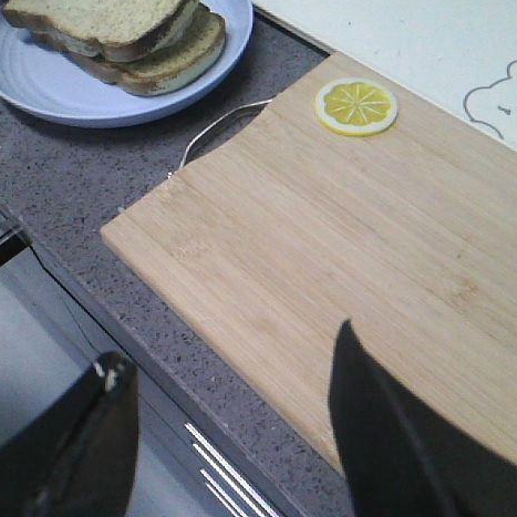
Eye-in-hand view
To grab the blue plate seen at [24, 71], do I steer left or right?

Left, I think.

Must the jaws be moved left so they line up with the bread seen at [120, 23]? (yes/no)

yes

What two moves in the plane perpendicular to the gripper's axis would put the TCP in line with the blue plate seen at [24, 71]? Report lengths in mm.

Go 164 mm left and 41 mm up.

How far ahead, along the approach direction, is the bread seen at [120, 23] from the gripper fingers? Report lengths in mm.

Roughly 329 mm ahead of the tips.

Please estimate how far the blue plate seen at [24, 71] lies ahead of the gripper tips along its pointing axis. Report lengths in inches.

Close to 14.5 in.

